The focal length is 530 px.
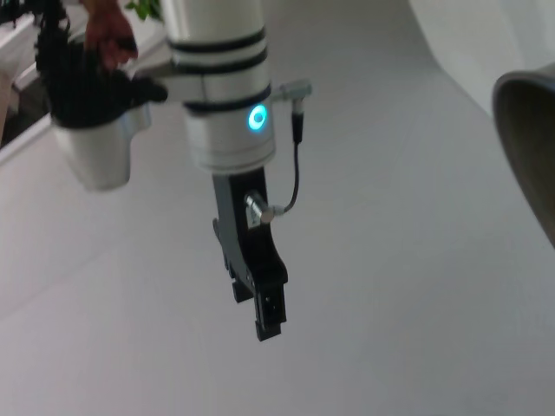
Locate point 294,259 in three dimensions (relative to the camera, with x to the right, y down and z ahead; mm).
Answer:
(25, 54, 578)

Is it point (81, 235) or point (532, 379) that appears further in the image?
point (81, 235)

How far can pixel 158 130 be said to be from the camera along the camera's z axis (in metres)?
0.715

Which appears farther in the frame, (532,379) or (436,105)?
(436,105)

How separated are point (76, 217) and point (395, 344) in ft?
1.446

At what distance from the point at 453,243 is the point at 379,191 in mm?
97

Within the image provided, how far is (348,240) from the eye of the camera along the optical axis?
22.34 inches

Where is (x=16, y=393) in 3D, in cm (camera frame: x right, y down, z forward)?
(-30.1, 21.6, 63.0)

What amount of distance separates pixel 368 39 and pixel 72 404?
557 mm

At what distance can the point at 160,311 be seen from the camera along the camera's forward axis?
610 millimetres

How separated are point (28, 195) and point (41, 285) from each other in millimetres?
141

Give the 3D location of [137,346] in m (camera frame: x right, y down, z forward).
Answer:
(-0.152, 0.154, 0.602)

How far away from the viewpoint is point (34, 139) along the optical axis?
0.782 metres

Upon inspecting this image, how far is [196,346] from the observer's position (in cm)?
57.8

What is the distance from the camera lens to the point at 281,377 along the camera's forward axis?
533 mm

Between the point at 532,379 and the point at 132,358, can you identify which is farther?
the point at 132,358

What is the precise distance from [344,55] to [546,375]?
0.422 m

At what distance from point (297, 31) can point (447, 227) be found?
0.335 meters

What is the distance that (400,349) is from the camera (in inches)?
19.93

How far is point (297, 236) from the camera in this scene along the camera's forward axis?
0.588 metres

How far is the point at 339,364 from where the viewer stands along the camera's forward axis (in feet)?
1.702
